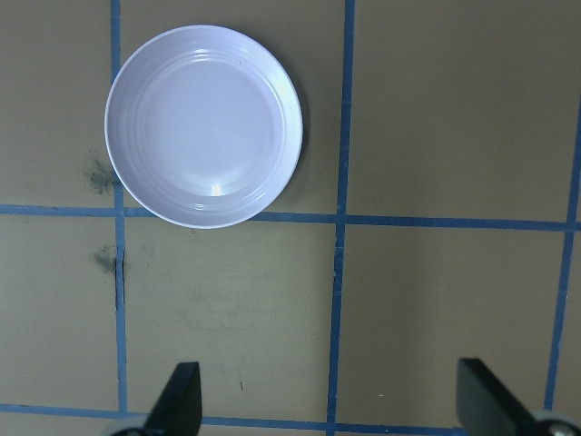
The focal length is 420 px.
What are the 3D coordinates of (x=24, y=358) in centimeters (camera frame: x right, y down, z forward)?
(-31.2, 16.4, 48.0)

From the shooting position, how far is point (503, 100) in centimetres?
42.5

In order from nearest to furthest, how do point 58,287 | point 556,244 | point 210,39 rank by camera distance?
point 210,39 → point 556,244 → point 58,287

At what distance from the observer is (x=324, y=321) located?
46.0cm

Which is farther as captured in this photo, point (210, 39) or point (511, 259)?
point (511, 259)

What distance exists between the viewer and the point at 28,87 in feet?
1.45

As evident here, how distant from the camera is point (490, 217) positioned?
0.44 m

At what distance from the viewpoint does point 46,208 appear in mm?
458

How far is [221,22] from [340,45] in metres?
0.12

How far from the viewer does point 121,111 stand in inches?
16.66

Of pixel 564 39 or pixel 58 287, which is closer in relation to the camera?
pixel 564 39

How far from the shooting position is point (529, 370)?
0.46m

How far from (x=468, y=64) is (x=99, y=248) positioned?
1.426ft

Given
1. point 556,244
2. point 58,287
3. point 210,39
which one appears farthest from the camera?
point 58,287

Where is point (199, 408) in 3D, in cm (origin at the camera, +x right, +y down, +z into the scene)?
(-3.3, 6.5, 14.2)

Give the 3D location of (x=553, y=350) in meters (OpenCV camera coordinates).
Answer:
(0.280, 0.146, 0.453)

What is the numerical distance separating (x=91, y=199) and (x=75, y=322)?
0.466 feet

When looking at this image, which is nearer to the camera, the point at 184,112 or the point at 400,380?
the point at 184,112

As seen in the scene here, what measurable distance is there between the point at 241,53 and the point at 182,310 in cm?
28.0

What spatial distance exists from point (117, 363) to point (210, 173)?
24.3 centimetres

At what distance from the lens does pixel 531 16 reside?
0.41 metres

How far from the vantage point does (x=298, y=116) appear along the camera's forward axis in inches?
16.38

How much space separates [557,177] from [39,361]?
0.60 meters
